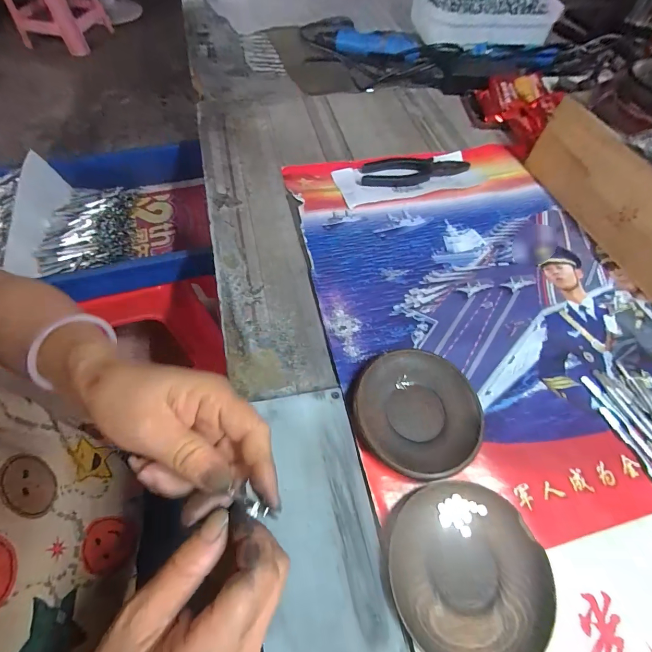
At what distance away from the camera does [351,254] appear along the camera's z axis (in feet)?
1.348

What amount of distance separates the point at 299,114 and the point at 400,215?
0.845ft

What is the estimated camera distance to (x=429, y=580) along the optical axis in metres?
0.247

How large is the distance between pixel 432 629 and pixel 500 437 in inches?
6.16

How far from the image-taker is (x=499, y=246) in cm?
43.6

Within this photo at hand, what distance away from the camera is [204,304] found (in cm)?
60.9

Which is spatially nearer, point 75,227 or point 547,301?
point 547,301

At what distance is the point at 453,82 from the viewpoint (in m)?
0.617

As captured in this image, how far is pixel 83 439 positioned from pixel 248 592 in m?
0.264

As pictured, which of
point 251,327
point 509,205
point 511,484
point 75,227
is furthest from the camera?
point 75,227

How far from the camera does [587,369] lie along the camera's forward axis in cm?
35.1

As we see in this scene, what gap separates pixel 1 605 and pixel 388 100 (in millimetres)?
749

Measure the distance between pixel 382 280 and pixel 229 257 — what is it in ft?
0.591

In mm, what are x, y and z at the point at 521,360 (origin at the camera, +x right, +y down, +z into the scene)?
(203, 36, 351)

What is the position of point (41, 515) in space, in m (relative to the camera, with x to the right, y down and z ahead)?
(-0.202, 0.135, 0.241)

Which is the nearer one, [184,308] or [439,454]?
[439,454]

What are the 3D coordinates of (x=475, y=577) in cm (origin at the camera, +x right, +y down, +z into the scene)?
(11.1, 18.7, 25.1)

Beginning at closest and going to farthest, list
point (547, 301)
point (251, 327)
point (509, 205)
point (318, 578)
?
point (318, 578) → point (251, 327) → point (547, 301) → point (509, 205)

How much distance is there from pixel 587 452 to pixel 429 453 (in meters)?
0.151

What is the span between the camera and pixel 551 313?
38.2 centimetres

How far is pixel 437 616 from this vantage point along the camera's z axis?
23.5 centimetres

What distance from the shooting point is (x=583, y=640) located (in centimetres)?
24.1

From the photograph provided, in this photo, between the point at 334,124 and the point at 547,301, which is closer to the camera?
the point at 547,301
